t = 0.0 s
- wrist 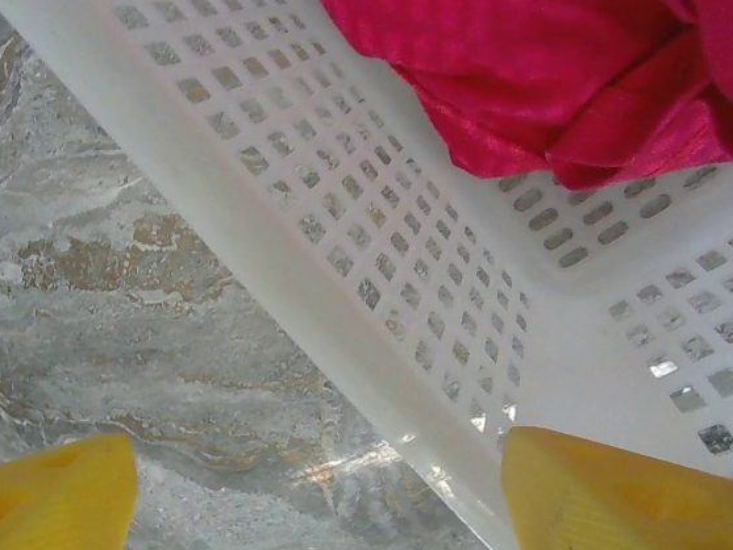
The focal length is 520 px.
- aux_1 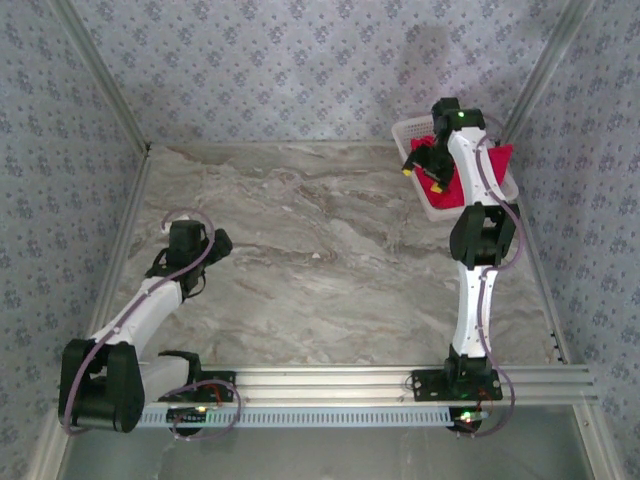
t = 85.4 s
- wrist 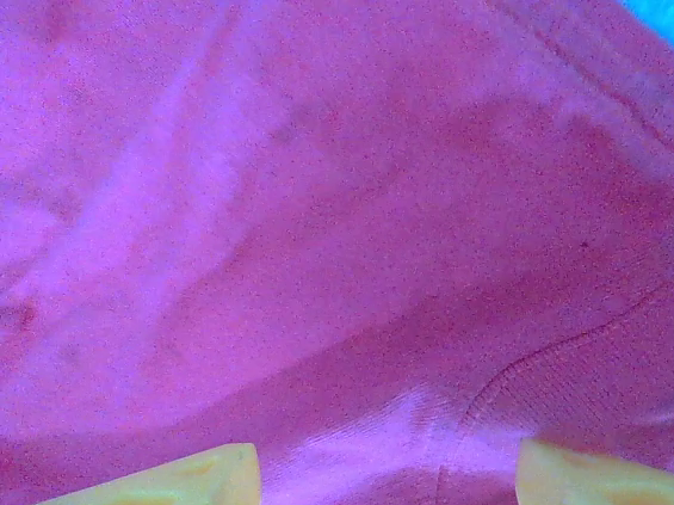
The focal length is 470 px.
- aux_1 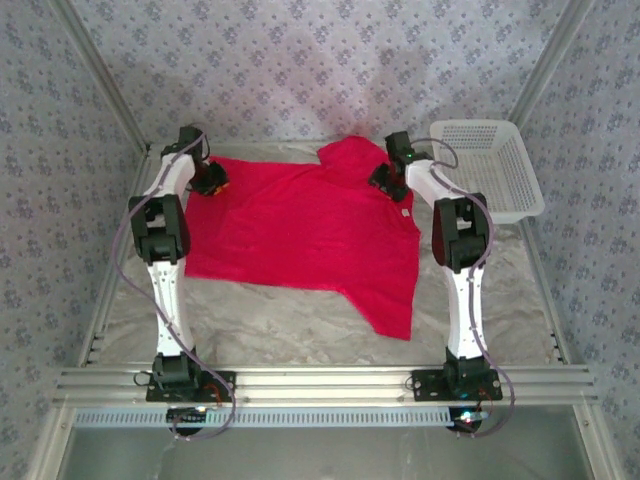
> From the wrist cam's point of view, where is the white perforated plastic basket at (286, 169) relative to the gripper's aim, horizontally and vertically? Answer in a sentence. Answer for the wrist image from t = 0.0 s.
The sideways and vertical offset from the gripper's axis to the white perforated plastic basket at (286, 169) is 0.8 cm to the left and 3.9 cm up.
